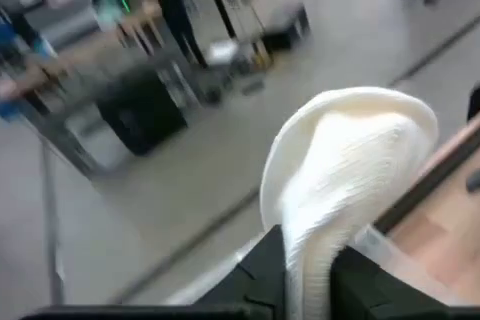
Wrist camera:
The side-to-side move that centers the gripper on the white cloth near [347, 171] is 1.1 cm to the right.
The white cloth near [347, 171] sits 8.7 cm from the camera.
